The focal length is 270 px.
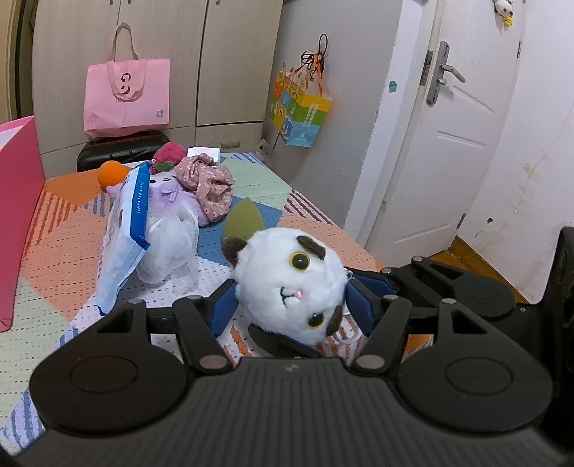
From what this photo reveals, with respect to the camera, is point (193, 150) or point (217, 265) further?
point (193, 150)

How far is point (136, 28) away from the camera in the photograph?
2.185 ft

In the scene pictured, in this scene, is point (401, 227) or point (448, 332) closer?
point (448, 332)

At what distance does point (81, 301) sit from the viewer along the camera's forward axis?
167 mm

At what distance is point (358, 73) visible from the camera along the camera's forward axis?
723mm

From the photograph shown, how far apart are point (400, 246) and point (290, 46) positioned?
1027mm

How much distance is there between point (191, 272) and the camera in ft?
0.736

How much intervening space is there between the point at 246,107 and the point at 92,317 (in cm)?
116.8

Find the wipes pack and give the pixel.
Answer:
[126, 230]

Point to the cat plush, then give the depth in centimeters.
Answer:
[287, 284], 13.3 centimeters

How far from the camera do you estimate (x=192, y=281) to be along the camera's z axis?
8.58 inches

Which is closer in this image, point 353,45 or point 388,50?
point 388,50

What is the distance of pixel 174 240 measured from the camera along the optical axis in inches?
7.75

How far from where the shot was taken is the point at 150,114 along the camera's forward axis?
2.557ft

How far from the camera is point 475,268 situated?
1348 mm

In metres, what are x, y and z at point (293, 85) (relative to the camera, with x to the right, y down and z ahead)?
(0.015, -0.469, 0.842)

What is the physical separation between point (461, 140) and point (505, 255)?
795 mm

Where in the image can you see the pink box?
(16,216)

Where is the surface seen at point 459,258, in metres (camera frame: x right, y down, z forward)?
(1.082, 0.235, 1.439)

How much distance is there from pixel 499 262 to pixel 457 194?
0.544m
